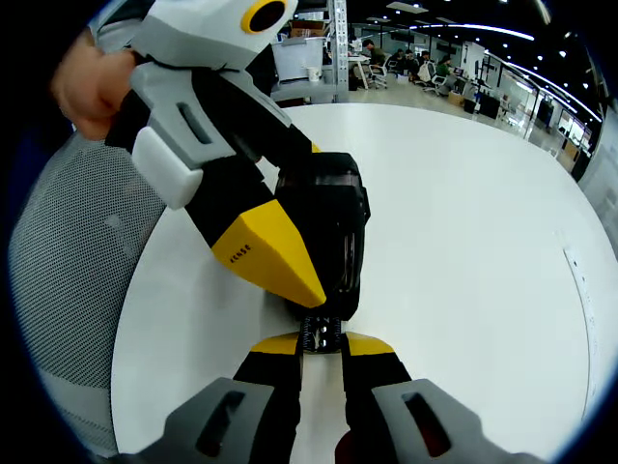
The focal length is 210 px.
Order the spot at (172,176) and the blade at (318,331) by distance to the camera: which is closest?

The spot at (172,176) is nearer.

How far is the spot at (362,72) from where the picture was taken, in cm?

Close to 309.4 centimeters.

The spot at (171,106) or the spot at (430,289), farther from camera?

The spot at (430,289) is deeper.

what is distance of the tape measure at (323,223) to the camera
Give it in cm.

The depth is 8.6 centimeters.

